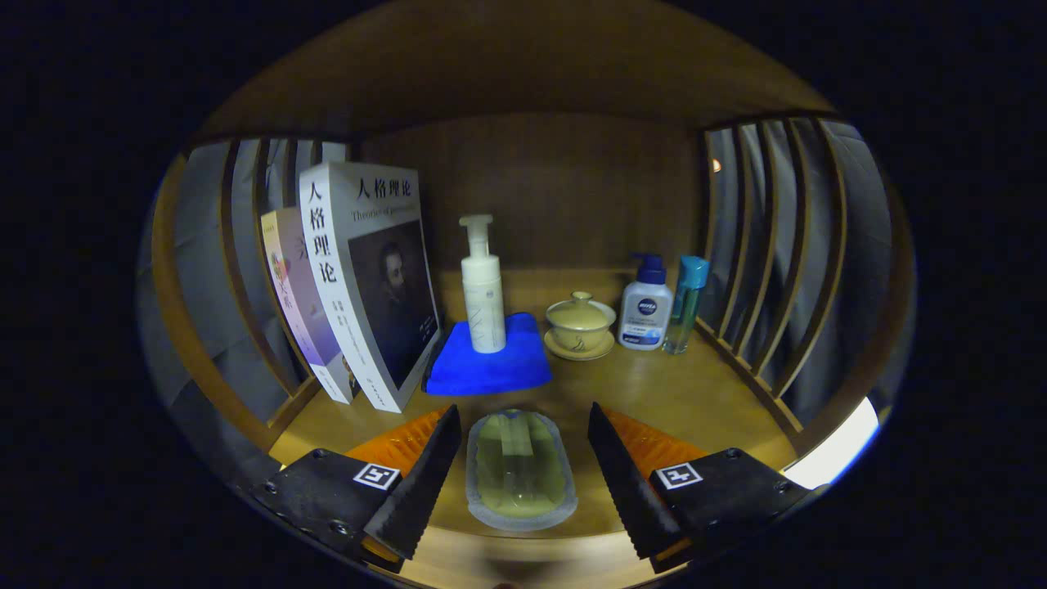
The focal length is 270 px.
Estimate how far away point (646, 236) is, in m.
0.348
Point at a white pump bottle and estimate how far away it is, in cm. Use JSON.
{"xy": [481, 272], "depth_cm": 27.4}
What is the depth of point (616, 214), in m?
0.337
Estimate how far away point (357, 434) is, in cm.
19.5
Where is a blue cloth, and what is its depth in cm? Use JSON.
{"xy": [470, 373], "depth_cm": 26.8}
